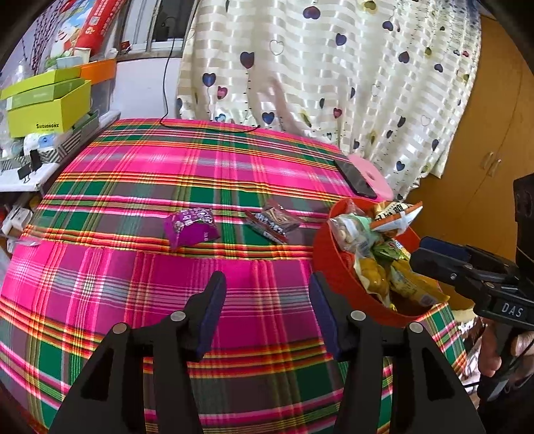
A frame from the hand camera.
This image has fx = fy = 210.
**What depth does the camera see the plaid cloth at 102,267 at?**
7 inches.

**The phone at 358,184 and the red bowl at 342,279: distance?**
14 inches.

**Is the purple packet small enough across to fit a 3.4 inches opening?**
Yes.

